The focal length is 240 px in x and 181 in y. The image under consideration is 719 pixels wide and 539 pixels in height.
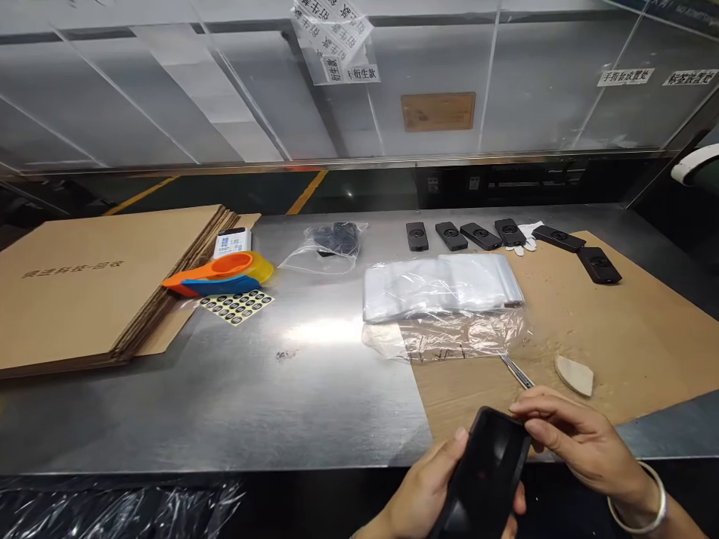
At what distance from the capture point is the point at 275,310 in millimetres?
558

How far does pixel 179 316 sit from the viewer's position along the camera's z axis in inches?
24.27

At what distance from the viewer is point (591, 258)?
39.6 centimetres

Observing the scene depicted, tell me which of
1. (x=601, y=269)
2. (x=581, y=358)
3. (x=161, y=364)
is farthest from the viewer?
(x=161, y=364)

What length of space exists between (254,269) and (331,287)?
17.5 centimetres

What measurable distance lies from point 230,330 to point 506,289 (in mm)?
536

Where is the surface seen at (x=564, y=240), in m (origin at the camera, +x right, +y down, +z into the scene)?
(0.469, -0.091, 0.449)

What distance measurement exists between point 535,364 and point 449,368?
5.47 inches

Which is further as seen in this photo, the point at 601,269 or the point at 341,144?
the point at 341,144

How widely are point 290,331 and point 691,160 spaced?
839 mm

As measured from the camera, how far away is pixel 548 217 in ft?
1.790

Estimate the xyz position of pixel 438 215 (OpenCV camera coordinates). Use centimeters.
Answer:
(21.6, -19.9, 63.6)

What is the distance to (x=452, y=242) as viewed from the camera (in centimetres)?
53.9

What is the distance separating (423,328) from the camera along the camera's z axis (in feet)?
1.366

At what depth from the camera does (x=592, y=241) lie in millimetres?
423

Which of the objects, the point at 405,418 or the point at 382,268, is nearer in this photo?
the point at 405,418

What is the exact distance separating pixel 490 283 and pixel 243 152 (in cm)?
65.2

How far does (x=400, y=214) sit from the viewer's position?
2.230 ft

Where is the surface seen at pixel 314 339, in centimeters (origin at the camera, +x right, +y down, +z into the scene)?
(-7.3, 16.7, 47.3)

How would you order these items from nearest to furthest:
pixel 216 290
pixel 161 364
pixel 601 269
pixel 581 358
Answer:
1. pixel 581 358
2. pixel 601 269
3. pixel 161 364
4. pixel 216 290

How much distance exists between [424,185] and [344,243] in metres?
0.535

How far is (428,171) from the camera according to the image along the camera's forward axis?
2.734ft

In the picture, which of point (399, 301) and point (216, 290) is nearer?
point (399, 301)
